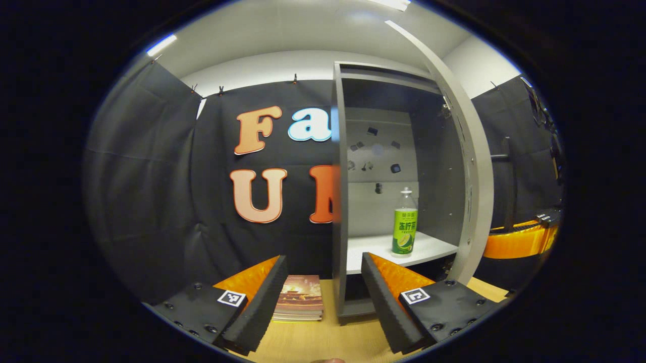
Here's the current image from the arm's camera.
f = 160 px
- For this image, determine the depth of the surface at (263, 141). Tell me briefly.
- 0.758 m from the camera.
- What's the spatial distance between the surface at (338, 66) and the surface at (224, 284)? Answer in a sentence.
- The distance is about 0.538 m.
- Estimate the distance between the camera and the surface at (224, 284). Answer in a sentence.
- That's 0.075 m.
- Compare the surface at (338, 66) with the surface at (233, 179): which one is closer to the camera? Answer in a sentence.
- The closer one is the surface at (338, 66).
